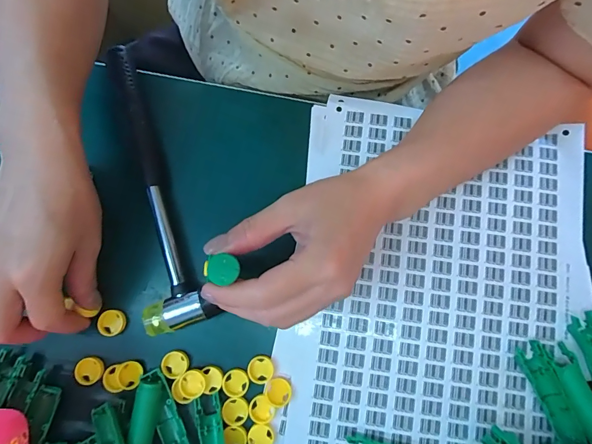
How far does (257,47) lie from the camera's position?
13.45 inches

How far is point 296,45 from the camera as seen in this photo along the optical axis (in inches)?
11.03

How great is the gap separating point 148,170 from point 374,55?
0.194 metres

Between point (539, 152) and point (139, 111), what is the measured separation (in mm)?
336

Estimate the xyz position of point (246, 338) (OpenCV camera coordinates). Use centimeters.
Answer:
(-3.9, 9.1, 28.7)

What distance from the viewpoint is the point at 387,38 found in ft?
0.749

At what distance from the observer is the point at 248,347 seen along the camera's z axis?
0.934ft

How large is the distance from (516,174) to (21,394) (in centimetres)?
42.2

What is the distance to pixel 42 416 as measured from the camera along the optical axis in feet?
0.898

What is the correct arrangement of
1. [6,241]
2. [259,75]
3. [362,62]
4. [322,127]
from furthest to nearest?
[259,75], [322,127], [362,62], [6,241]

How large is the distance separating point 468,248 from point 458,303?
0.143 ft

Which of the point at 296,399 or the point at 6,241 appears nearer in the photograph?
the point at 6,241

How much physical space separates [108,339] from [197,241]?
10.2 centimetres

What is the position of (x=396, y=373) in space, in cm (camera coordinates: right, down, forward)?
(7.6, 11.4, 27.5)

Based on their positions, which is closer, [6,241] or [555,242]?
[6,241]

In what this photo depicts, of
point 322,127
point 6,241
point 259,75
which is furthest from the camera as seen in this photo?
point 259,75

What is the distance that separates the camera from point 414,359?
27.5cm

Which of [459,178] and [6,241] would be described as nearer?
[6,241]

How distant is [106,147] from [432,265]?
0.282 meters

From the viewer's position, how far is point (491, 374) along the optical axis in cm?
27.3

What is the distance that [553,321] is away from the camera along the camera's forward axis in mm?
277

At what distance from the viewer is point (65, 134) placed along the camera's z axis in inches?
9.13

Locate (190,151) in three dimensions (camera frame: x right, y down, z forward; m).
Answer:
(-0.089, -0.060, 0.311)
